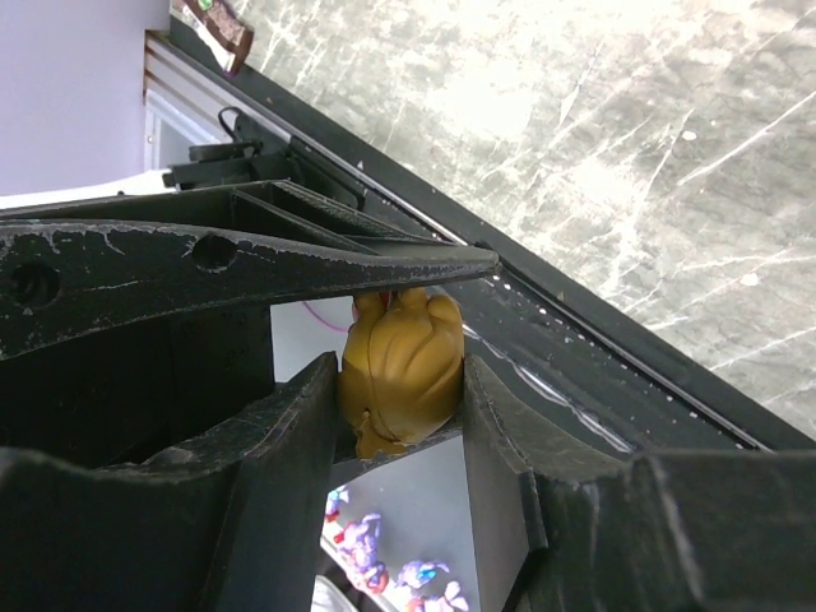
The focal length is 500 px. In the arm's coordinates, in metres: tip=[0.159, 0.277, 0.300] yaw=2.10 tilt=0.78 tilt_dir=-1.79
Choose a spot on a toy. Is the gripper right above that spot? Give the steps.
Toy: pixel (400, 376)
Spot straight below the gripper: (646, 209)
Error right in the image ≈ 0.010 m, after correcting for the viewing angle (in raw pixels, the point is left of the landing spot)
Error up in the image ≈ 0.006 m, after correcting for the viewing angle (in raw pixels, the point is below the landing spot)
Image right, in the arm's axes = (cos(yaw), sin(yaw)) = (cos(2.10), sin(2.10)) = (-0.505, 0.863)
Image up, in the arm's axes = (-sin(yaw), cos(yaw)) = (-0.863, -0.505)
Move = error right × image right + error up × image up = 0.010 × (-0.505, 0.863) + 0.006 × (-0.863, -0.505) = (-0.010, 0.006) m
New position = tip + move = (0.159, 0.277) + (-0.010, 0.006) = (0.149, 0.283) m
Distance to move = √((-0.010)² + 0.006²) = 0.012 m
Lined up (within 0.02 m)? 0.012 < 0.02, so yes
